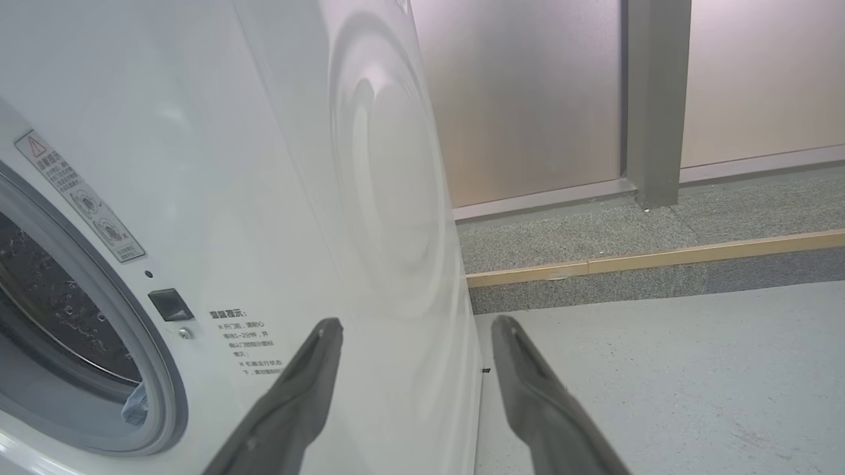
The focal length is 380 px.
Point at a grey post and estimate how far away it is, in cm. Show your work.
Position in the image: (658, 39)
Edges: (625, 103), (685, 103)
Apparent span = 685 - 625 = 60 px
Actual span ≈ 13.7 cm
Depth = focal length · actual span / apparent span = 380 · 13.7 / 60 = 86.8 cm
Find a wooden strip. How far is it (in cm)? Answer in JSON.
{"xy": [710, 250], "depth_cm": 77.5}
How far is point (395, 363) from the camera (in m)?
0.319
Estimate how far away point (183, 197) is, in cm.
17.4
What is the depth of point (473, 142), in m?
1.079
